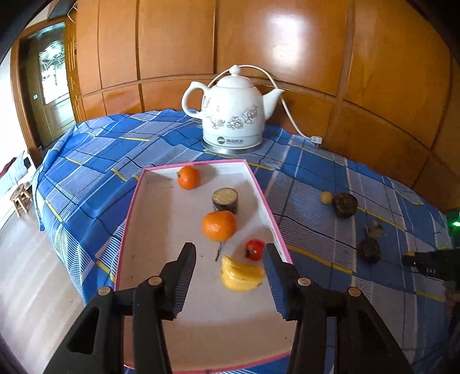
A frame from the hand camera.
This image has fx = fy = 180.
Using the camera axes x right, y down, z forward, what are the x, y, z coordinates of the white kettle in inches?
(0.5, -6.9, 12.6)
